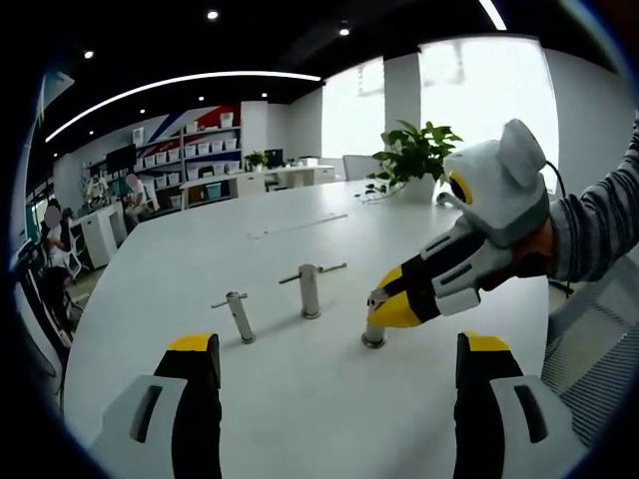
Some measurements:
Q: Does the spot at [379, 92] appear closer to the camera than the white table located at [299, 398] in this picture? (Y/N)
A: N
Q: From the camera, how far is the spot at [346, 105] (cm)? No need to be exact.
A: 348 centimeters
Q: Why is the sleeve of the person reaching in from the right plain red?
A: The sleeve isn't plain red; it has grey and dark stripes.
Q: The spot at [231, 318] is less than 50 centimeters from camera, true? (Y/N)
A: Y
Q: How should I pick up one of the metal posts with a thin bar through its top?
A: Grip it gently around its upright body and lift straight up, keeping the crossbar from catching on anything.
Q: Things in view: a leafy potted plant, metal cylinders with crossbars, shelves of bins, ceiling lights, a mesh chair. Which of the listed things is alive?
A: Plant
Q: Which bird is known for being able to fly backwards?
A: The hummingbird
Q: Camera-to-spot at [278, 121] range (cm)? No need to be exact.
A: 499 centimeters
